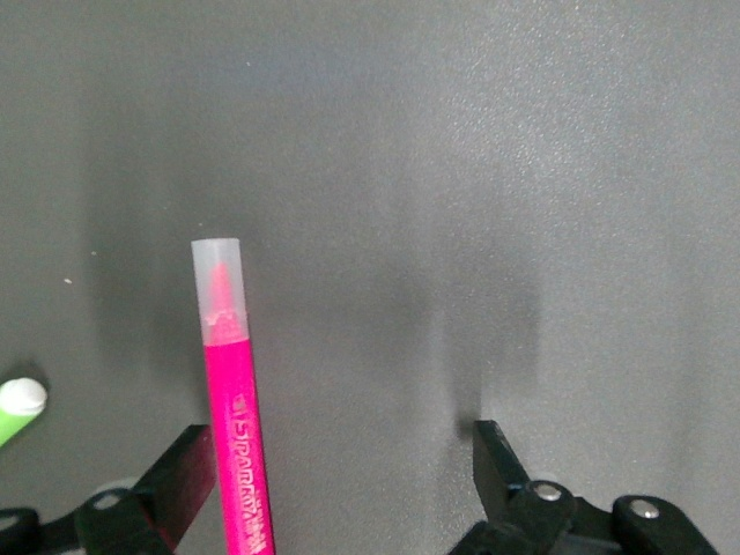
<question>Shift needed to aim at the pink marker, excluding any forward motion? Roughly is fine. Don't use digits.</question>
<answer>left three centimetres, then up three centimetres</answer>
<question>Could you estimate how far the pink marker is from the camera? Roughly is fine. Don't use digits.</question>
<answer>fourteen centimetres</answer>
